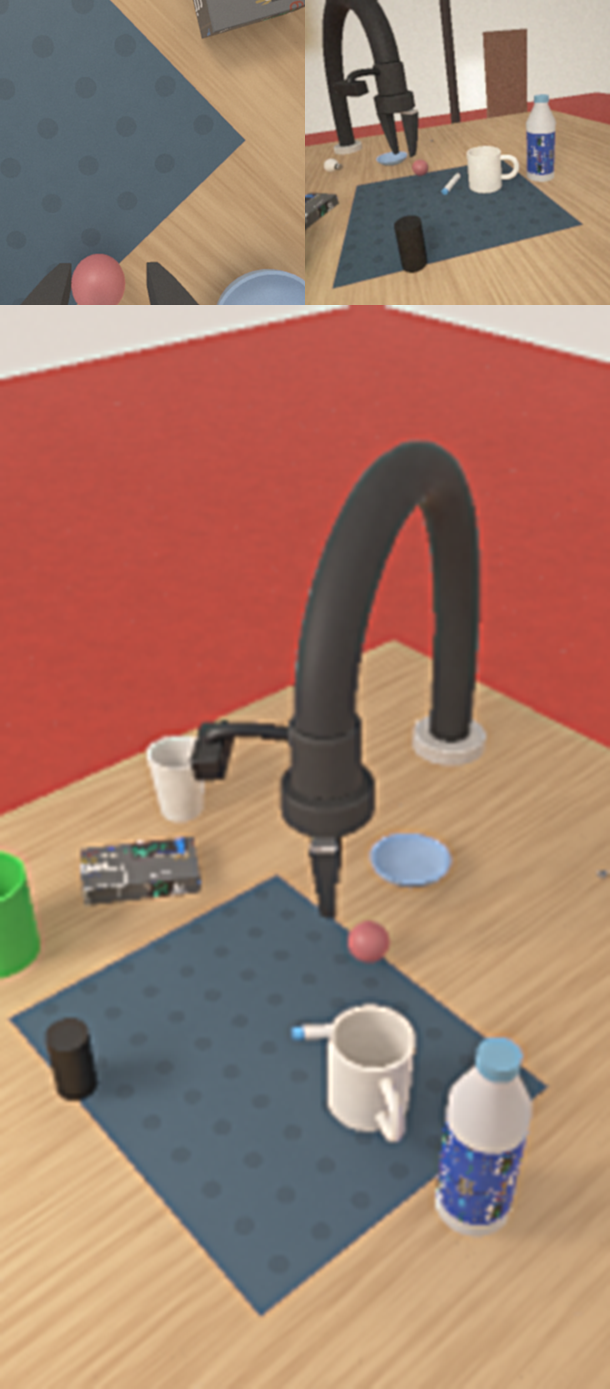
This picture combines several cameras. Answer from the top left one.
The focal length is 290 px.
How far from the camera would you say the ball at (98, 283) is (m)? Somewhere near 0.199 meters.
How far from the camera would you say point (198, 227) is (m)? Somewhere near 0.245 meters.
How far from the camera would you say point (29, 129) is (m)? Somewhere near 0.204 meters.
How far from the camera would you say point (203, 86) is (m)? Somewhere near 0.221 meters.
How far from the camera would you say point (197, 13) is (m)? Somewhere near 0.206 meters.
